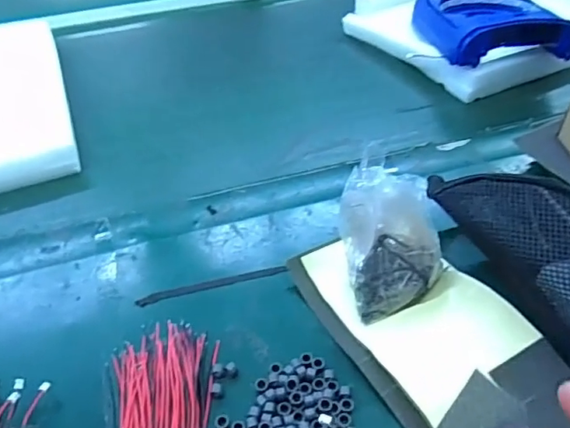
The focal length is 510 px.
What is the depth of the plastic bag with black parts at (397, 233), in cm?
45.1
